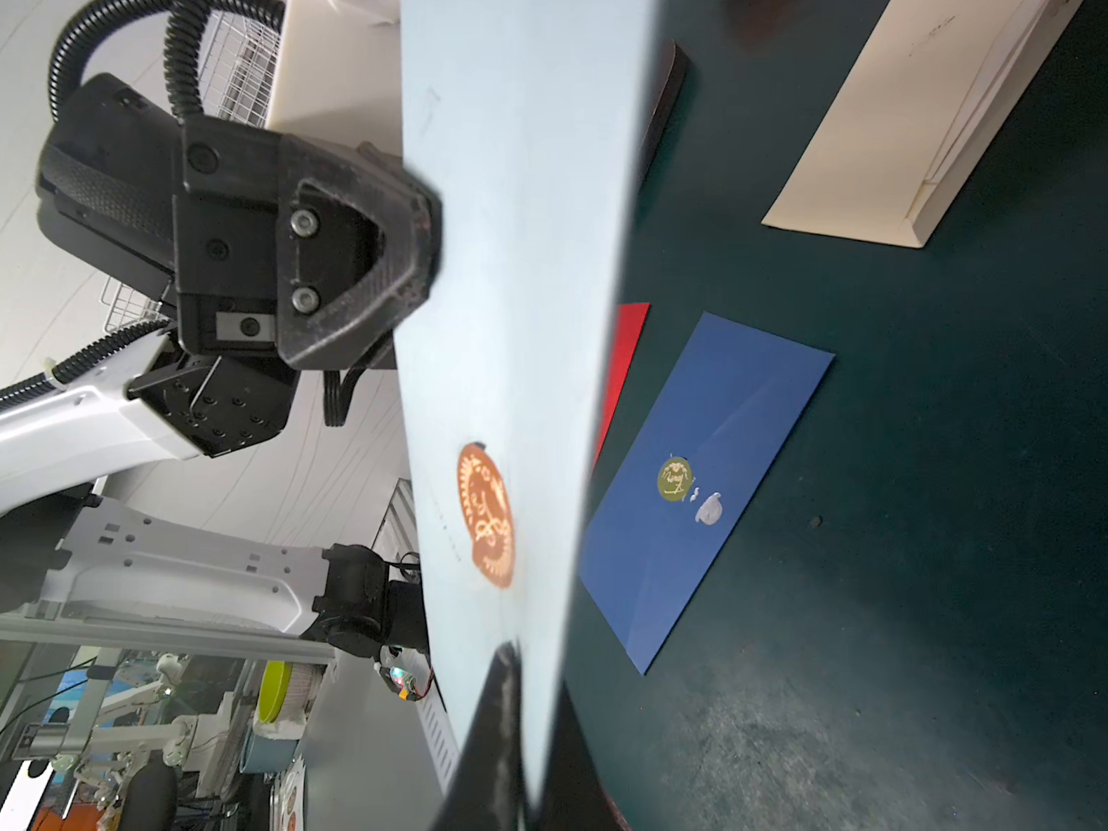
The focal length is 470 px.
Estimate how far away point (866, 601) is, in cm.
22.1
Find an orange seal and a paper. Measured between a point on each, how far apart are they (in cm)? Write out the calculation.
Orange seal: at (485, 503), depth ≈ 10.4 cm
Paper: at (743, 380), depth ≈ 31.3 cm
Offset across the image ≈ 16.2 cm
Depth offset = 31.3 − 10.4 = 20.9 cm
Distance = √(offset across the image² + depth offset²) = √(16.2² + 20.9²) = 26.4 cm
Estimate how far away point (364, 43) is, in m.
0.14
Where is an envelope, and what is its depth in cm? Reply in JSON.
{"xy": [953, 52], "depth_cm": 27.2}
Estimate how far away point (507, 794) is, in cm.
6.3
